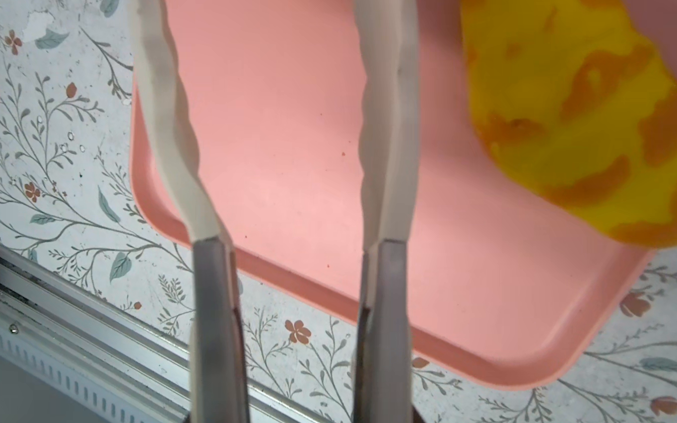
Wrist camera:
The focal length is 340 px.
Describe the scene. A gripper with two pale, wavy-edged fingers is above a pink tray on a surface with a floral and leafy pattern. A yellow object with orange patches is at the upper right, over the tray. A metallic rail or frame runs along the lower left.
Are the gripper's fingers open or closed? Open, with a gap between them
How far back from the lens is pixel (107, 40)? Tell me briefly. Somewhere near 0.196 m.
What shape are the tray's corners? The tray's visible corners are rounded.
